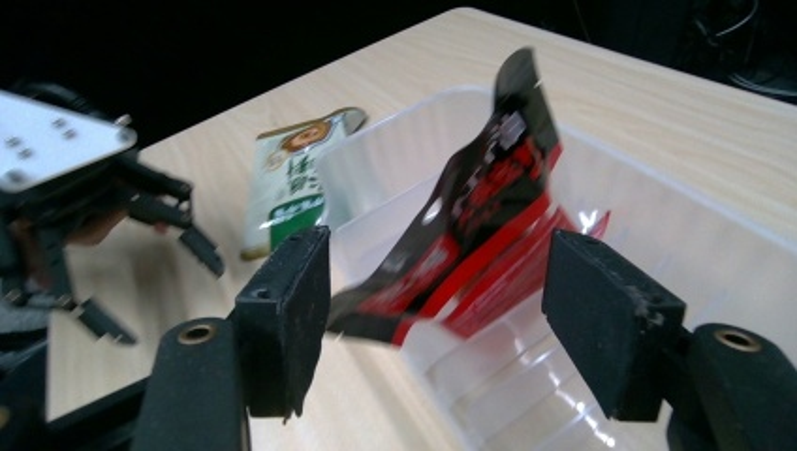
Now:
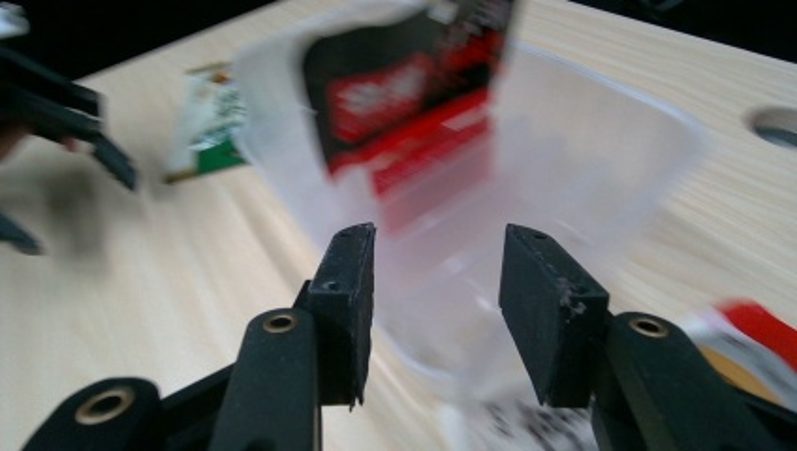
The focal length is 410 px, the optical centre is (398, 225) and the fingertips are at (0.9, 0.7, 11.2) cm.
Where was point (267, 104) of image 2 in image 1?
[349, 197]
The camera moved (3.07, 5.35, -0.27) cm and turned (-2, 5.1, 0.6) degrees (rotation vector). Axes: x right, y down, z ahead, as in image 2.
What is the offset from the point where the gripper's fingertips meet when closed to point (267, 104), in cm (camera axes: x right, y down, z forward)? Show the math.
Same point in image 1: (349, 197)
Lens distortion: small
Corrected for the turn = (349, 197) rotated by (2, -5.1, -0.6) degrees = (311, 183)
Shift in y = 183 − 104 = 79 px
Pixels from centre = 183 − 225 = -42 px
Depth = (focal length × move down − pixels from centre × move ahead) ÷ shift = (410 × 5.35 − (-42) × (-0.27)) ÷ 79 = (2193.5 − 11.34) ÷ 79 = 2182.16 ÷ 79 = 27.6 cm
Right of the camera = (x − centre x) × depth ÷ focal length = (267 − 398) × 27.6 ÷ 410 = -8.8 cm
Down from the camera = (y − centre y) × depth ÷ focal length = (104 − 225) × 27.6 ÷ 410 = -8.1 cm
Offset = (right, down, depth) − fingertips = (-8.8, -8.1, 27.6) − (0.9, 0.7, 11.2) = (-9.7, -8.8, 16.4) cm
If I closed now, would that point be between the fingertips? no
